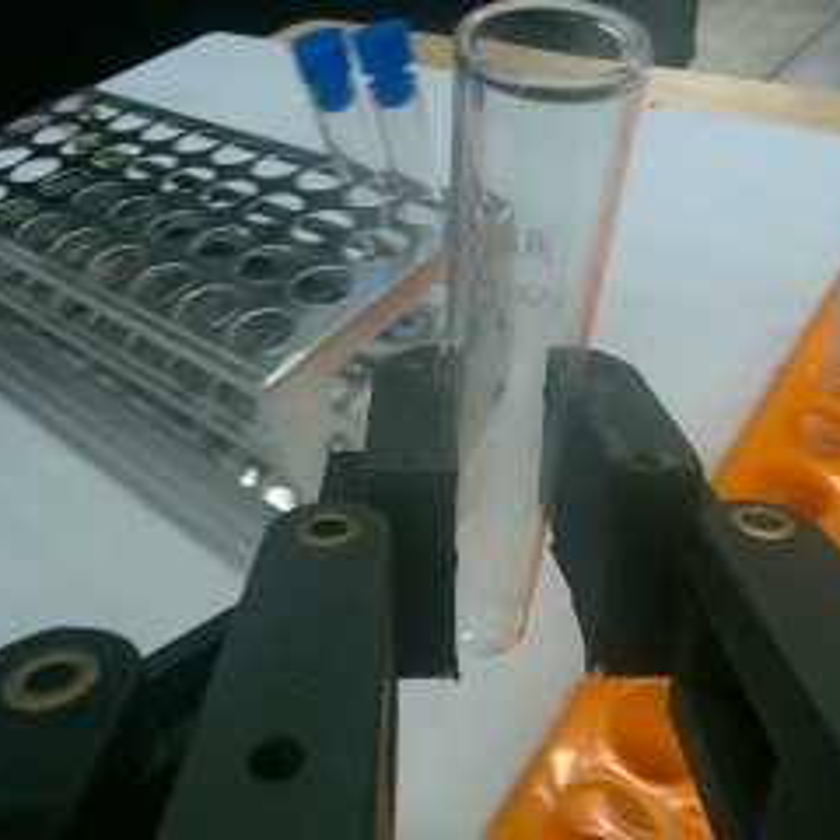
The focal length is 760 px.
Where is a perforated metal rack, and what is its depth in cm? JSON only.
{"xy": [141, 236], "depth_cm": 24.7}
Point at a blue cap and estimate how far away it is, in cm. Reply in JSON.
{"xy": [316, 47], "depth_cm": 21.7}
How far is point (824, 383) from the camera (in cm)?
19.8
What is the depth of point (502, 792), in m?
0.18
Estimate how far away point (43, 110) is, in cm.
34.1
